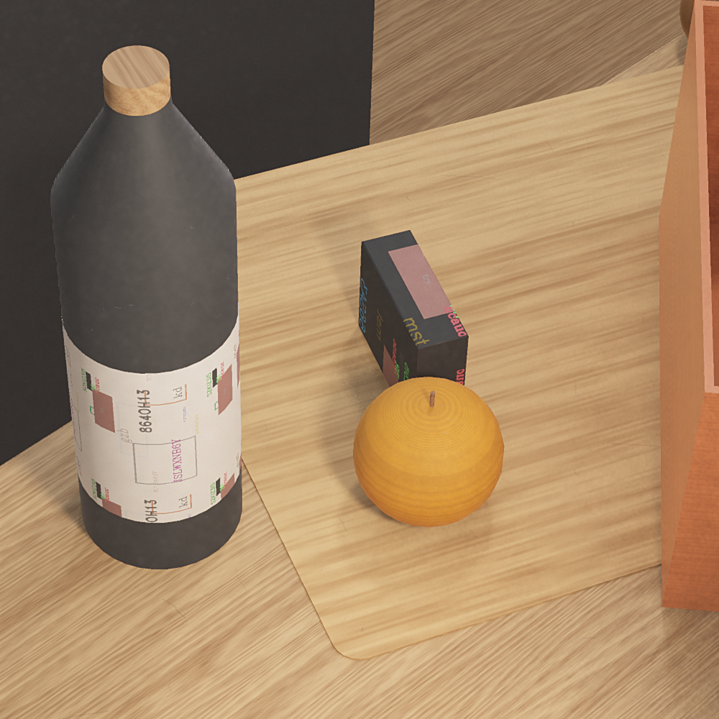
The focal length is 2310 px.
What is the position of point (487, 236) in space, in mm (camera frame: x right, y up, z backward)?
(78, 75, -1414)

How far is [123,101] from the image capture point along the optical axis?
1033 millimetres

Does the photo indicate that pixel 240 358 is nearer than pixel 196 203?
No

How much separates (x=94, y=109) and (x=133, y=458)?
0.605 metres

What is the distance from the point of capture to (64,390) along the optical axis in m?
1.895

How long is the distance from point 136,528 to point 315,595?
3.99 inches

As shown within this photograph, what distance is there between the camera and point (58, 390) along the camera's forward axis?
188.9cm

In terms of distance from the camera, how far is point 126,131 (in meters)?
1.045

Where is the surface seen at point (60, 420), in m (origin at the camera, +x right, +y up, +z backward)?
(-0.248, -0.051, -1.915)

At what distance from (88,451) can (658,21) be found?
156.1 cm

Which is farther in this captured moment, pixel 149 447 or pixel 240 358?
pixel 240 358

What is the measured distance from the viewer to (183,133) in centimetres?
106.0

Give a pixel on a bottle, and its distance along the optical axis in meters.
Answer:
[150, 323], 1.096 meters

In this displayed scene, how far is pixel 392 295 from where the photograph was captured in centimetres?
127.9

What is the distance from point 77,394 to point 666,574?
32.2cm

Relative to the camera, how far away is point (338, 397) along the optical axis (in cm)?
132.0

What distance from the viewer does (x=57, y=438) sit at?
1296mm

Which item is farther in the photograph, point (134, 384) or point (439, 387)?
point (439, 387)
